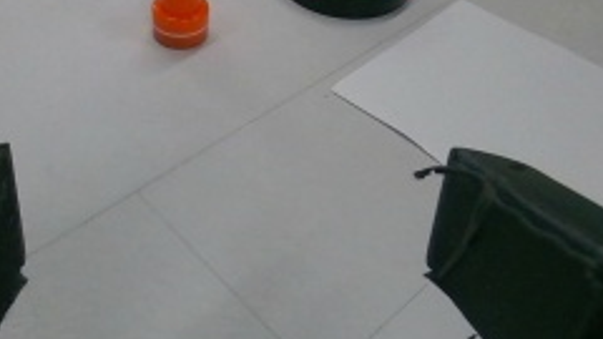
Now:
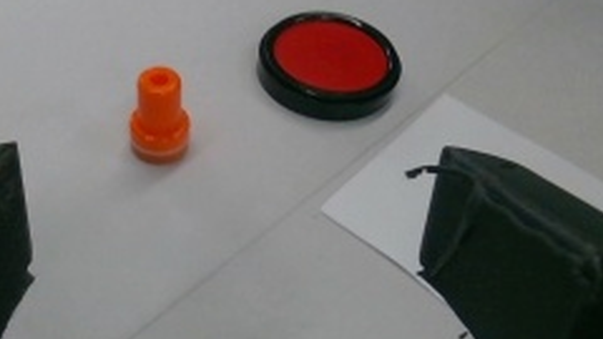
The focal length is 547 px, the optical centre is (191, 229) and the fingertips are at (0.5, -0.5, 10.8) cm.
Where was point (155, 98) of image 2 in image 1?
out of view
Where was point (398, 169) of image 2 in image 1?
[410, 62]
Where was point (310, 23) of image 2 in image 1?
out of view
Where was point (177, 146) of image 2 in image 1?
[196, 30]
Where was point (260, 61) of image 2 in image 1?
out of view
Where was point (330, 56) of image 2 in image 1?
out of view
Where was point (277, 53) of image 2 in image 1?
out of view
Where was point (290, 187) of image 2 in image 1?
[303, 70]
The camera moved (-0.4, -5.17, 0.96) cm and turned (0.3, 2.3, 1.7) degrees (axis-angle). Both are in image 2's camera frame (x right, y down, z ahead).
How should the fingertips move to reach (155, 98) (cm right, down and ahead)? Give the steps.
Match in image 1: out of view, so can't triangulate
Estimated depth: about 21.2 cm
Right of the camera = (x - centre x) * depth / focal length = (155 - 191) * 21.2 / 547 = -1.4 cm
Down from the camera = (y - centre y) * depth / focal length = (98 - 229) * 21.2 / 547 = -5.1 cm
From the fingertips = (right, down, depth) - fingertips = (-1.4, -5.1, 21.2) - (0.5, -0.5, 10.8) = (-1.9, -4.6, 10.4) cm
Between the fingers? no
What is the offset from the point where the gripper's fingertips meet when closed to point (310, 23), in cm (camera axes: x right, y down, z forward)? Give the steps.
Match in image 1: out of view, so can't triangulate
Estimated depth: about 27.8 cm
Right of the camera = (x - centre x) * depth / focal length = (310 - 191) * 27.8 / 547 = 6.0 cm
Down from the camera = (y - centre y) * depth / focal length = (23 - 229) * 27.8 / 547 = -10.5 cm
From the fingertips = (right, down, depth) - fingertips = (6.0, -10.5, 27.8) - (0.5, -0.5, 10.8) = (5.5, -10.0, 17.0) cm
Between the fingers? no
